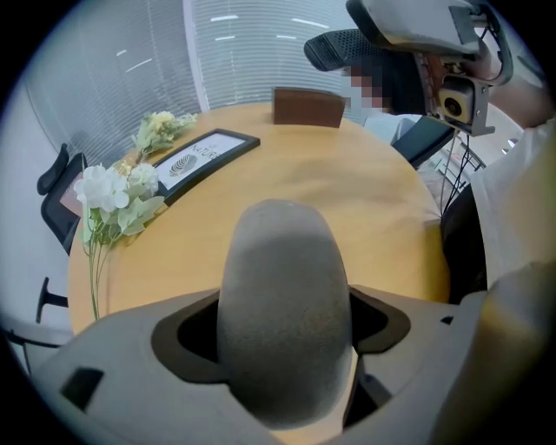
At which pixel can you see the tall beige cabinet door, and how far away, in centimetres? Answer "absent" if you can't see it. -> absent
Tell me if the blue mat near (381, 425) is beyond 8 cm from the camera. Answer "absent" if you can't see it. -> absent
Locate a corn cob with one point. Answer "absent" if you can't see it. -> absent
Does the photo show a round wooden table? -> Yes
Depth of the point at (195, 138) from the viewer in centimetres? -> 25 cm
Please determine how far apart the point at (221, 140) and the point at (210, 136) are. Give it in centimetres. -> 5 cm
